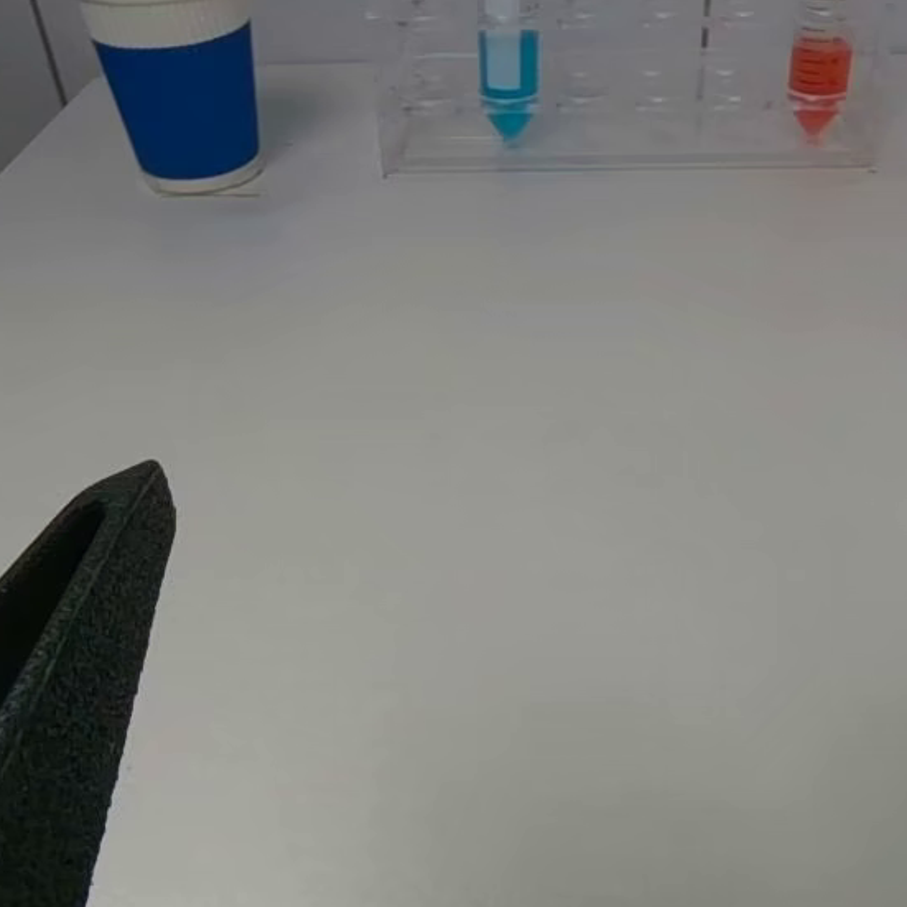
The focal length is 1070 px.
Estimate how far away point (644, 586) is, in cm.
30.5
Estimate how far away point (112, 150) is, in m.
0.557
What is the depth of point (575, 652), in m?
0.286
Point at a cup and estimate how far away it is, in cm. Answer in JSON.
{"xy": [168, 0], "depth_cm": 44.3}
